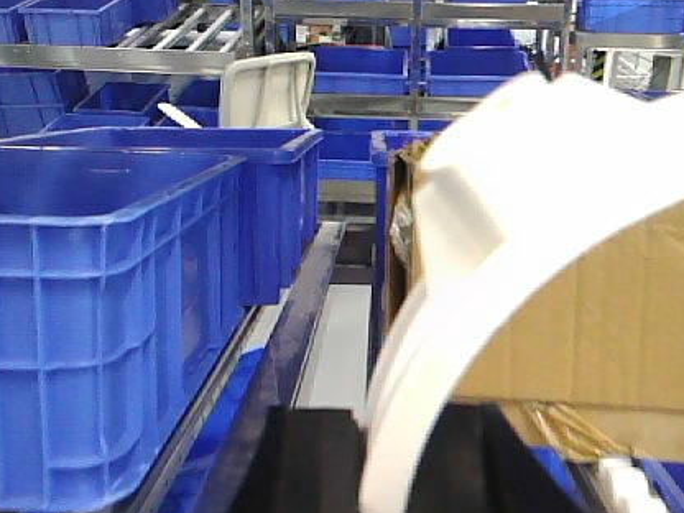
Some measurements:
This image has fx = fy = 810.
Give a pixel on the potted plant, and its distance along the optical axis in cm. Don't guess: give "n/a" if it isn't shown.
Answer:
n/a
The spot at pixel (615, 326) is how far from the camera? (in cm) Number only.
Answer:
50.2
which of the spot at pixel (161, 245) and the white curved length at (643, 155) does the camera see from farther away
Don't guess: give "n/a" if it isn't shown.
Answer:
spot at pixel (161, 245)
